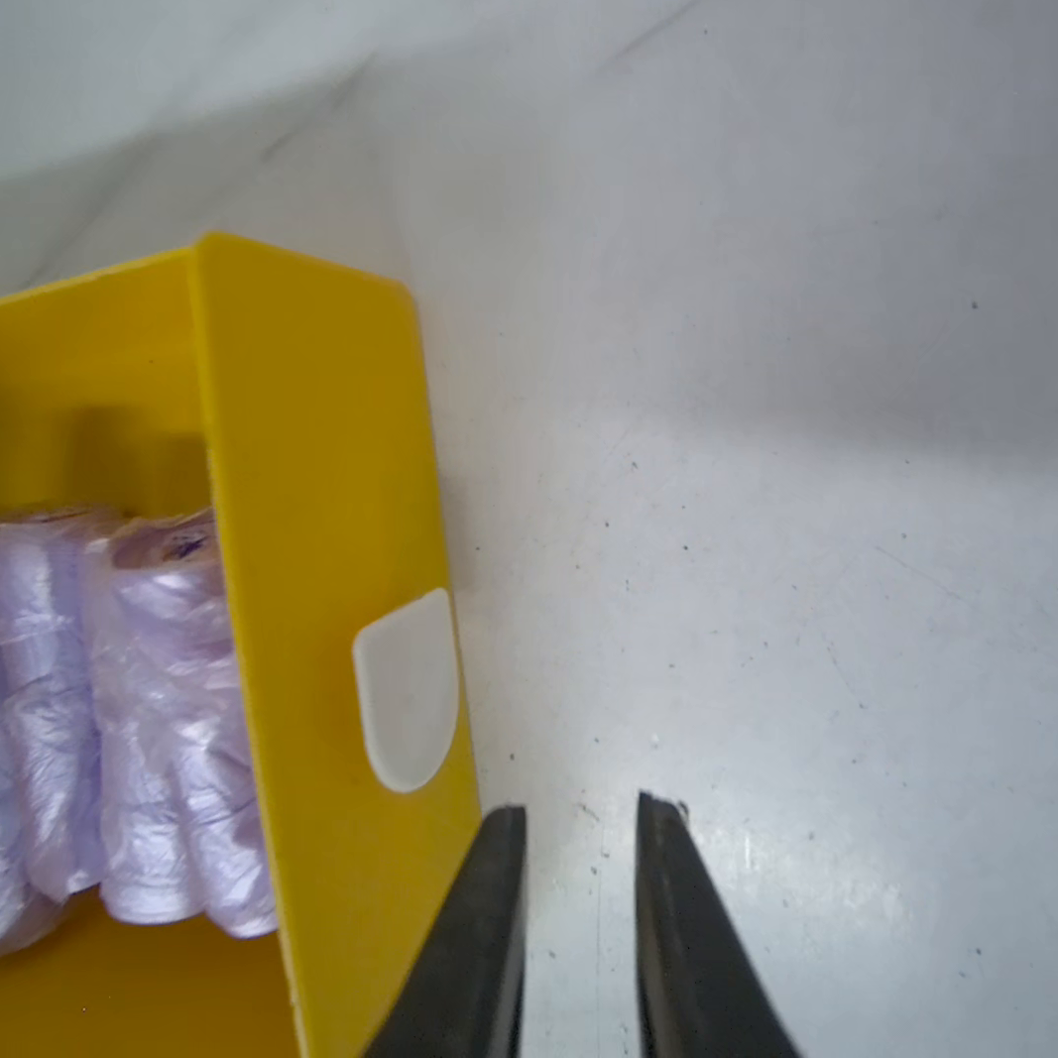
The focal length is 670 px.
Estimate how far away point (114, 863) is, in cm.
18.6
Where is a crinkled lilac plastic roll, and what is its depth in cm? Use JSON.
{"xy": [29, 559], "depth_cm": 18.7}
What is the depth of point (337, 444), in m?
0.146
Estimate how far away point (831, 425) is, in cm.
14.8
